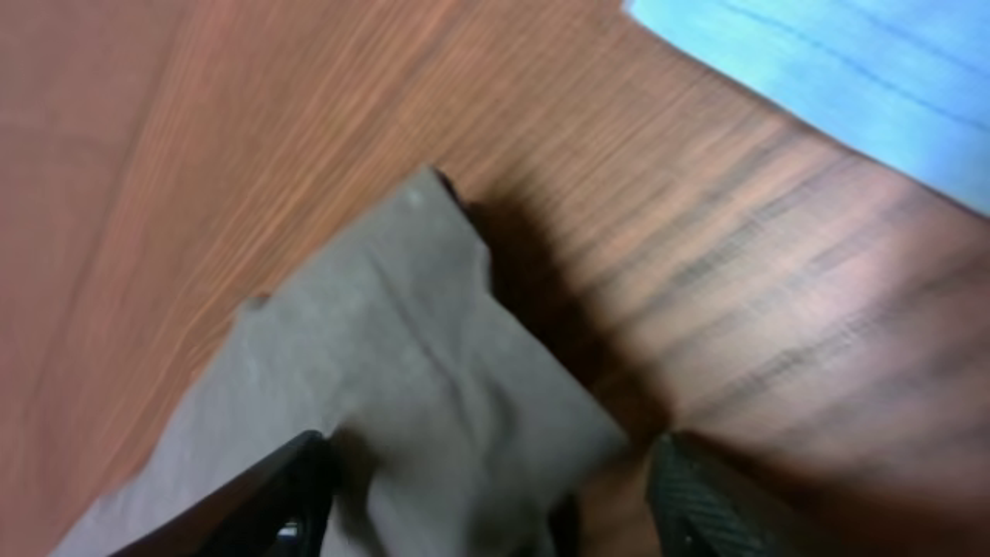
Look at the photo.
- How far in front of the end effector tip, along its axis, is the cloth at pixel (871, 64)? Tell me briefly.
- Looks like 0.011 m.
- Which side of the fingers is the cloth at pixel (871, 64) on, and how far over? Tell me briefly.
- It's 0.058 m right.
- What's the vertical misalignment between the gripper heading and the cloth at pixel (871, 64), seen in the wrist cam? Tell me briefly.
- Around 0.069 m up, I think.
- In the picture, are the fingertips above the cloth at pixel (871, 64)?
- No.
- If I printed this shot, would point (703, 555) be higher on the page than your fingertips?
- No.
